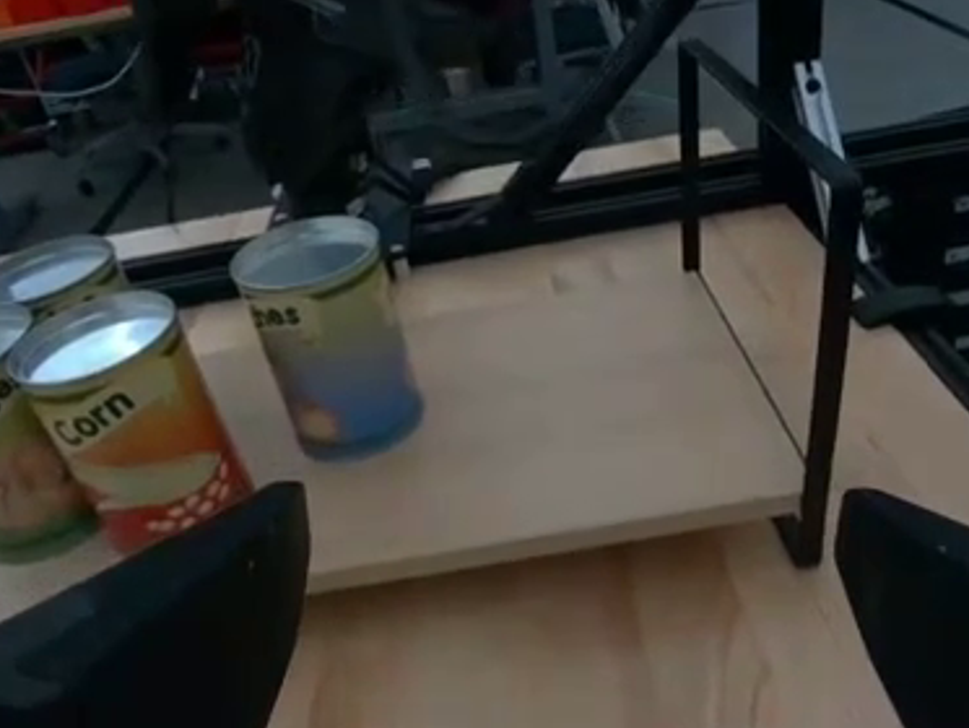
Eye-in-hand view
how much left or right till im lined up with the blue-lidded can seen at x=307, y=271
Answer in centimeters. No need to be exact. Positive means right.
-10
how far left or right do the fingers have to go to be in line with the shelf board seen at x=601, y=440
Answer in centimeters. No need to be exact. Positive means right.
3
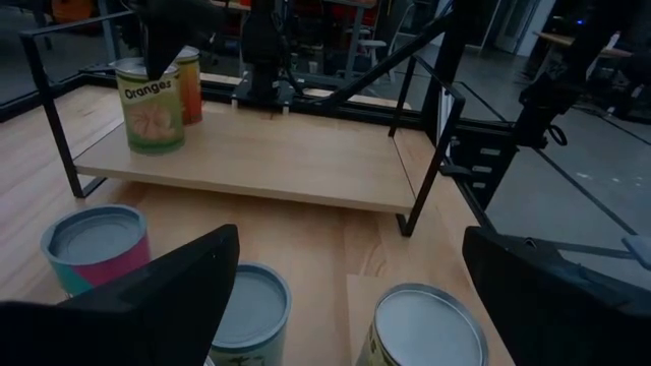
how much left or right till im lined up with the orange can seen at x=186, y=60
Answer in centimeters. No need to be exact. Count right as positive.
-20
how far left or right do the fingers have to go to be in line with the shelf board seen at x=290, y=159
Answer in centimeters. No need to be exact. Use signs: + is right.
-6
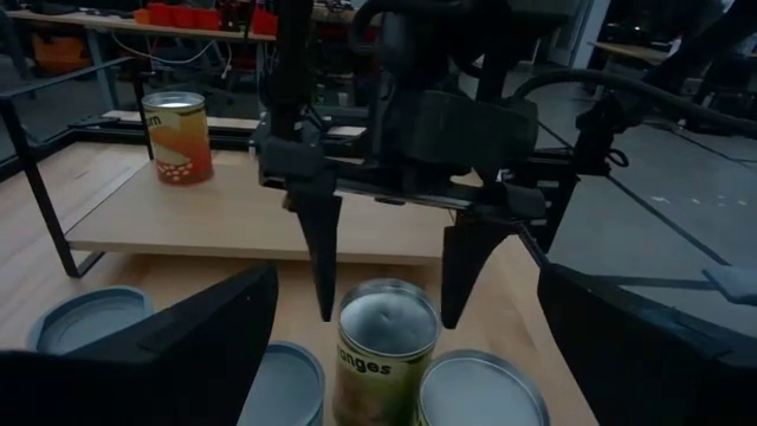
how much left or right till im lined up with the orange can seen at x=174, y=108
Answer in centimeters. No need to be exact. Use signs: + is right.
-24
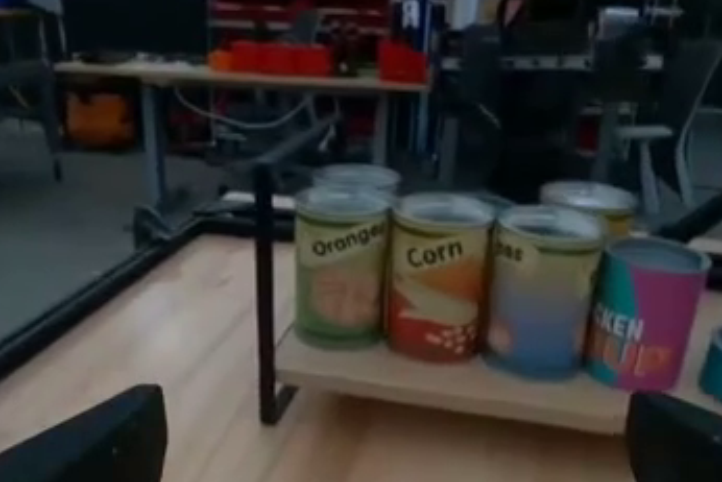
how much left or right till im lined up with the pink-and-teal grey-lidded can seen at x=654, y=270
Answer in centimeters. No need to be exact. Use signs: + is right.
17
